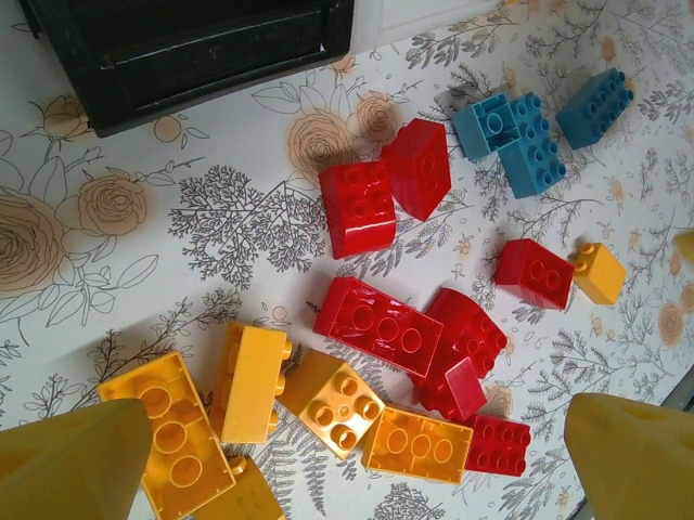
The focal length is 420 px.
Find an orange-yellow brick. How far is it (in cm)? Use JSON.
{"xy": [408, 443], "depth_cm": 22.4}
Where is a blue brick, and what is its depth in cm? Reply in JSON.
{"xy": [603, 98], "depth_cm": 31.3}
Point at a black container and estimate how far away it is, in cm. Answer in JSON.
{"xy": [141, 60], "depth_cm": 14.9}
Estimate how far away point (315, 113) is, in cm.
22.8
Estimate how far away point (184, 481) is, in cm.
17.1
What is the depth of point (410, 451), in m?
0.22
